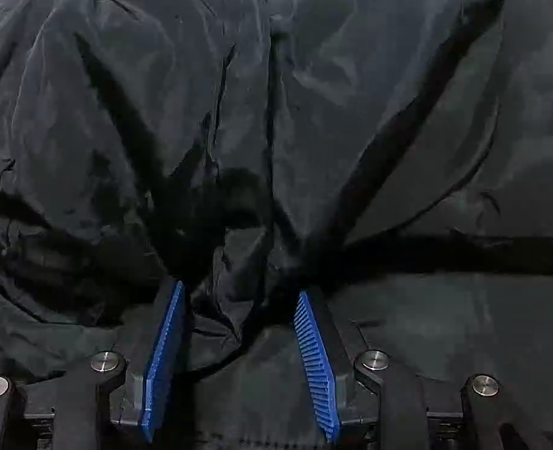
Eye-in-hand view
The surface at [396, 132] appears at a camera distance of 0.100 meters.
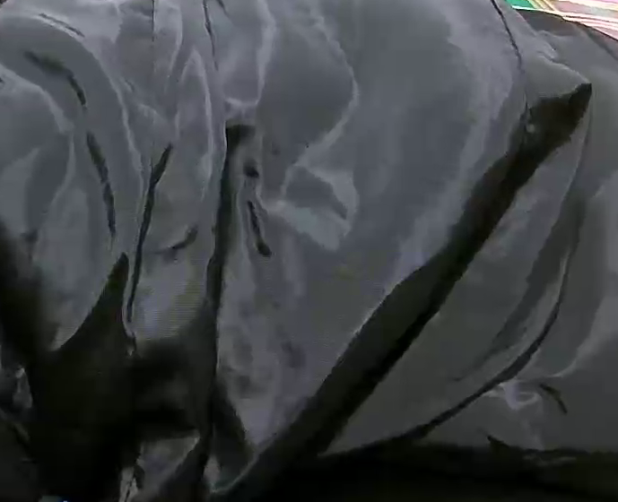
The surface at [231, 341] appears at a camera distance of 0.096 meters.
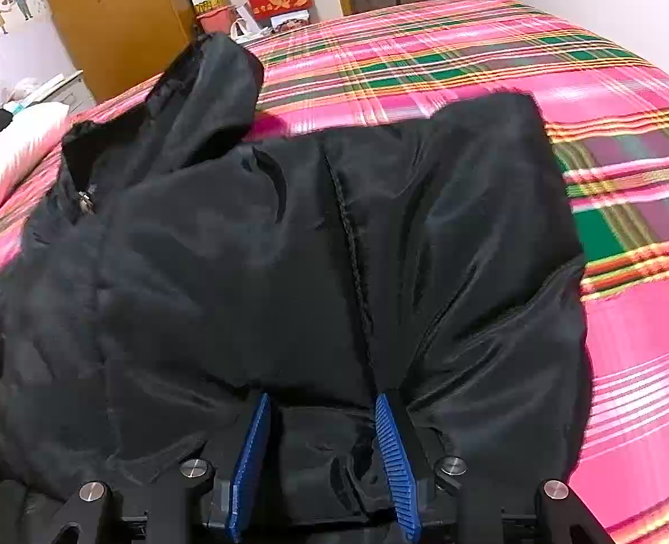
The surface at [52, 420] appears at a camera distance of 0.117 meters.
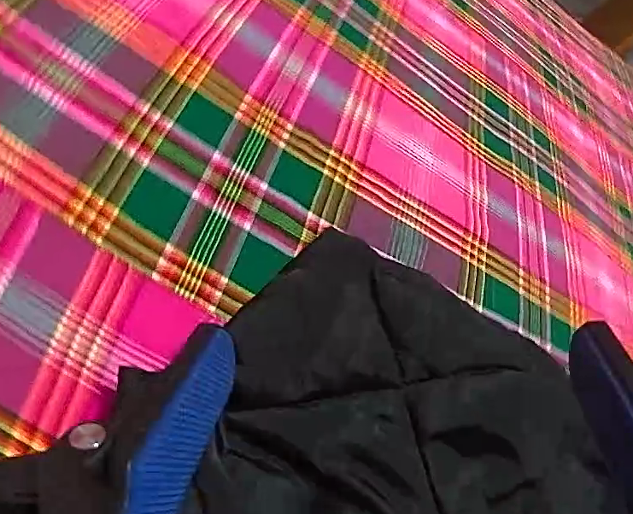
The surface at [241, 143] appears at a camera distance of 0.365 meters.
